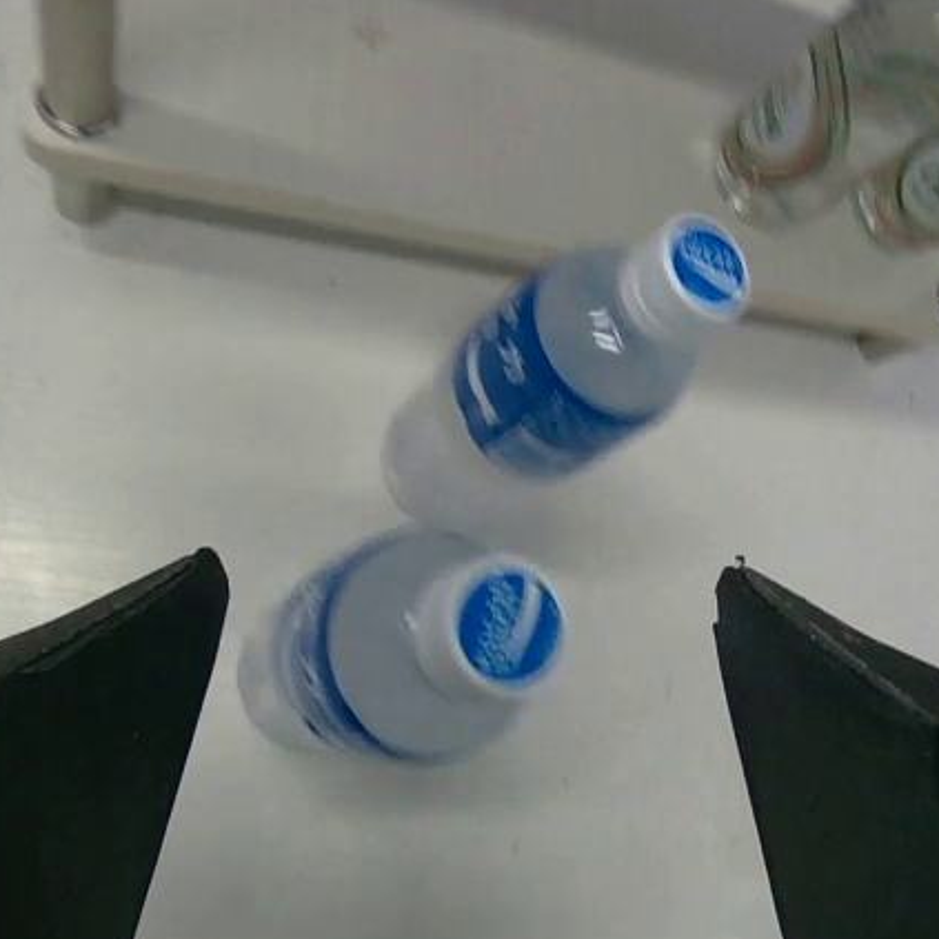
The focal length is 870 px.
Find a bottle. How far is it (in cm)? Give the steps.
Position in the image: (407, 651)
Edge pixels: (387, 758), (416, 529)
Span in the image = sqrt((416 - 387)^2 + (758 - 529)^2) = 231 px
True span: about 5.8 cm
Distance from the camera = focal length * true span / span in the image = 870 * 5.8 / 231 = 21.8 cm
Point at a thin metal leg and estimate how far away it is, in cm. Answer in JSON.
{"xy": [87, 7], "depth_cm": 26.7}
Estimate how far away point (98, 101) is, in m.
0.307
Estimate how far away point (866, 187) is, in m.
0.470
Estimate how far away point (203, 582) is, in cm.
14.3
